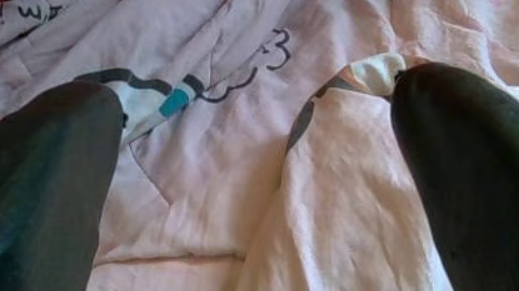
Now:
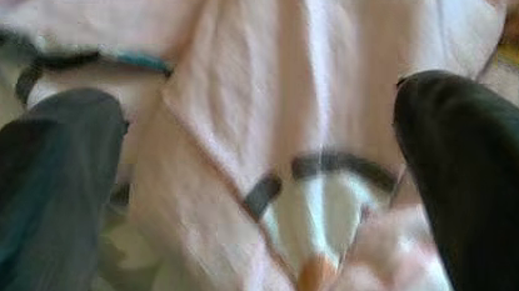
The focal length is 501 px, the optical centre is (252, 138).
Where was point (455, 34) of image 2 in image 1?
out of view
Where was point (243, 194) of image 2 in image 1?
out of view
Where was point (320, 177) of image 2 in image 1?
out of view
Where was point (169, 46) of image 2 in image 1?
out of view
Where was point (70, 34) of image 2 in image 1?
out of view
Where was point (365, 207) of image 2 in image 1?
out of view
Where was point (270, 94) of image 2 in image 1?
out of view
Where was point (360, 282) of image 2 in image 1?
out of view
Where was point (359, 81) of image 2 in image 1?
out of view
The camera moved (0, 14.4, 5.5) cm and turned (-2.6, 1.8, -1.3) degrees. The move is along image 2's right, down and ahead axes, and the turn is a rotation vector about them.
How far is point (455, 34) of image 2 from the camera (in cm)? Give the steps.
Match in image 1: out of view, so can't triangulate
Estimated depth ≈ 22.0 cm
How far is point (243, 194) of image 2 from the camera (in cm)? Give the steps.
Match in image 1: out of view, so can't triangulate
Estimated depth ≈ 20.7 cm
